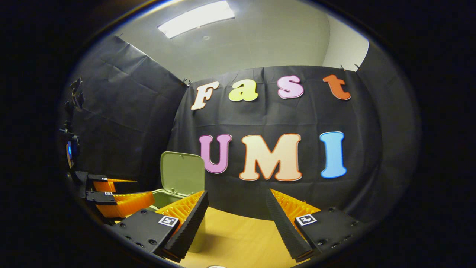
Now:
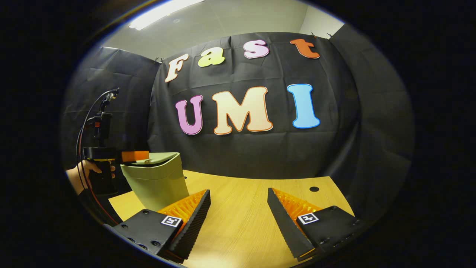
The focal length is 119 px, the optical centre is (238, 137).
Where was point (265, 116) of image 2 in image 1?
[296, 166]
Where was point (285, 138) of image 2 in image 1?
[311, 188]
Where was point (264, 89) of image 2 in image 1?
[298, 137]
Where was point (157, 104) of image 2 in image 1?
[179, 131]
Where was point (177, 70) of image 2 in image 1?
[205, 99]
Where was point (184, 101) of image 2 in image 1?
[210, 137]
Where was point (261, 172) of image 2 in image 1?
hidden
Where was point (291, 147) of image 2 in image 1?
[316, 196]
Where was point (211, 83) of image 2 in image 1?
[242, 123]
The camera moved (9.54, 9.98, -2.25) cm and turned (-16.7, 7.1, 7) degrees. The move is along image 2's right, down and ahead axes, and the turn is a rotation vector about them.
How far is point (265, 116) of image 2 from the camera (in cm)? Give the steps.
Match in image 1: (296, 166)
Lens distortion: too large to triangulate
Depth by eye ≈ 66.6 cm
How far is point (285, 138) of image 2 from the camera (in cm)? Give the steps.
Match in image 1: (311, 188)
Lens distortion: too large to triangulate
Depth by eye ≈ 63.5 cm
